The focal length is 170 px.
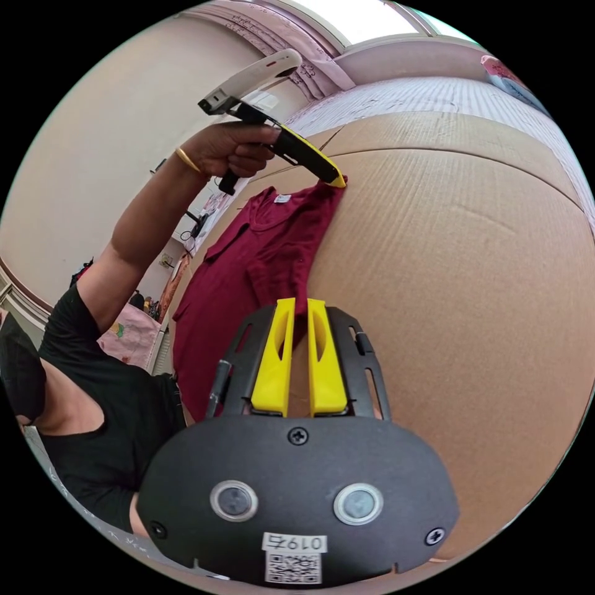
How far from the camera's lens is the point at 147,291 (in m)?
1.650

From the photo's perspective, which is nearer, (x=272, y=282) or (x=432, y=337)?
(x=432, y=337)

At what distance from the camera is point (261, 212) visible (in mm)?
537

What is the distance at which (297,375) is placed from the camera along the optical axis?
23.7 centimetres

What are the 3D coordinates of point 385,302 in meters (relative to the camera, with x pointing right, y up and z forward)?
(0.110, 0.000, 0.203)

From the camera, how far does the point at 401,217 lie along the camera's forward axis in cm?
22.7

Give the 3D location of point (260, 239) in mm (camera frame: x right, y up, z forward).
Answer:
(-102, 170, 446)

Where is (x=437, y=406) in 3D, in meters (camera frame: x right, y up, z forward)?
(0.142, -0.106, 0.121)

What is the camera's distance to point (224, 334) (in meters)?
0.380

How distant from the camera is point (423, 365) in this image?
0.148 m

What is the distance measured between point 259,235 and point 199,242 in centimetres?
85.6

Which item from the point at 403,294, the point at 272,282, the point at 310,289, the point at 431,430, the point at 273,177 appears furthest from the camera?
the point at 273,177

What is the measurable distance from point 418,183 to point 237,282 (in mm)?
462

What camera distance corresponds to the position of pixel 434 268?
0.573ft

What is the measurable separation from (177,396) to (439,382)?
2.543ft

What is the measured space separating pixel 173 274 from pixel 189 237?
0.396 m

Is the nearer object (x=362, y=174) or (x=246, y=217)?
(x=362, y=174)

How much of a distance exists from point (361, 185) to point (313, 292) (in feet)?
0.864

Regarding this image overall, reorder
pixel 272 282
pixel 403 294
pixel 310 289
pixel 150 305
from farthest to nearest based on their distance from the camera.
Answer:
pixel 150 305
pixel 272 282
pixel 310 289
pixel 403 294

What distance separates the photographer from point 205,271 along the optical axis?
64.0 centimetres

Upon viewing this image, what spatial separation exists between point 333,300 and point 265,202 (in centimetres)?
49.4

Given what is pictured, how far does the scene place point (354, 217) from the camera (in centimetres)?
28.6

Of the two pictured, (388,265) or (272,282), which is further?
(272,282)
